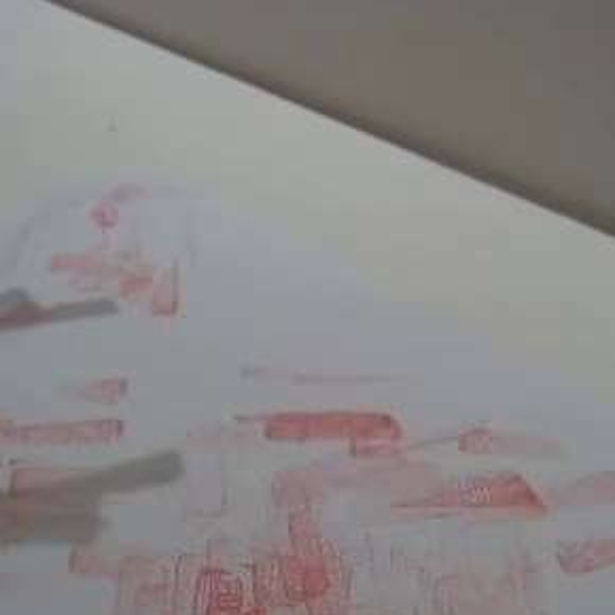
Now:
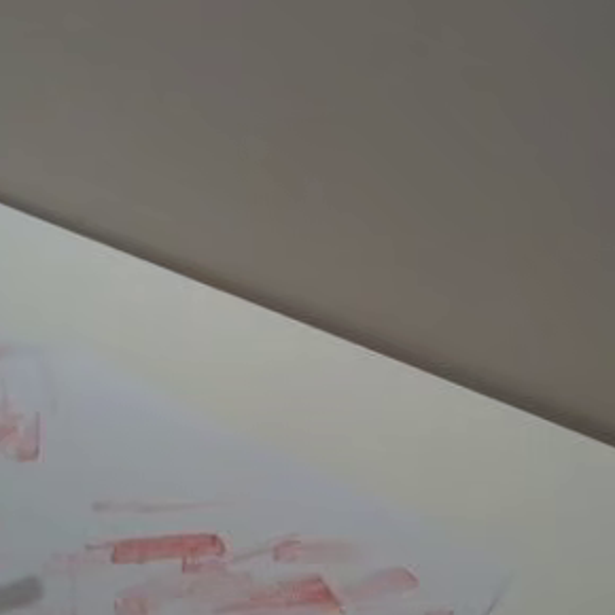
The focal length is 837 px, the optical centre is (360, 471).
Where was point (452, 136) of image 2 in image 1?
out of view
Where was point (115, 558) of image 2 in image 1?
[270, 434]
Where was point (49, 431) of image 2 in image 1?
[189, 284]
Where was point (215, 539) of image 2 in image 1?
[389, 421]
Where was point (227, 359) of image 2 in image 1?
[391, 215]
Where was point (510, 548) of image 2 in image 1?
out of view
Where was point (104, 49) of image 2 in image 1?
out of view
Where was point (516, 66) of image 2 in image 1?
out of view
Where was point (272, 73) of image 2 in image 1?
out of view
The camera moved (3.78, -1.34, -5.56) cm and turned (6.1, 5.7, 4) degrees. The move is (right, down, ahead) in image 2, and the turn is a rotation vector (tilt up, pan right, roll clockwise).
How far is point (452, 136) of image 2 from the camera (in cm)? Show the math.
Match in image 1: out of view, so can't triangulate
Depth ≈ 38.0 cm
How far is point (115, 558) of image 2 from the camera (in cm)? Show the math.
Match in image 1: (270, 434)
Lens distortion: small
With the camera's turn undone = (270, 434) rotated by (-6.1, -5.7, -4) degrees = (185, 533)
Disparity in x = 185 - 115 = 70 px
Pixels from centre = 185 - 360 = -175 px
Depth = (focal length * move right - pixels from centre * move ahead) / disparity = (837 * 3.78 - (-175) * (-5.56)) / 70 = (3163.86 - 973) / 70 = 2190.86 / 70 = 31.3 cm
